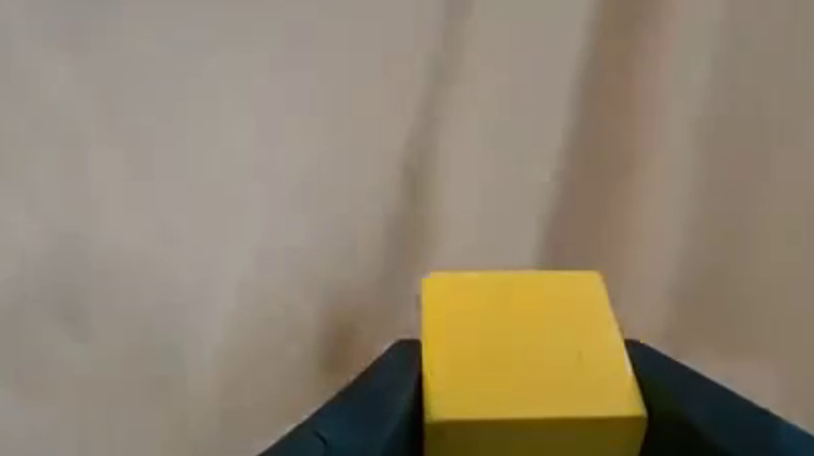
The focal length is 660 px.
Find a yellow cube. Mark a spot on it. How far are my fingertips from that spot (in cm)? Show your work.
Where the fingertips would meet: at (511, 375), depth ≈ 11.0 cm
Yellow cube: at (530, 394), depth ≈ 8.7 cm
Ahead = object depth - fingertip depth = 8.7 - 11.0 = -2.3 cm
Right of the fingertips ≈ 0.0 cm
Down from the fingertips ≈ -0.1 cm
Straight-line distance = sqrt(ahead^2 + right^2 + down^2) = sqrt((-2.3)^2 + 0.0^2 + (-0.1)^2) = 2.3 cm
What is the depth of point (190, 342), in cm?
18.3
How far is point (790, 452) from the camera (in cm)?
6.7
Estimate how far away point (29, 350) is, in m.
0.17
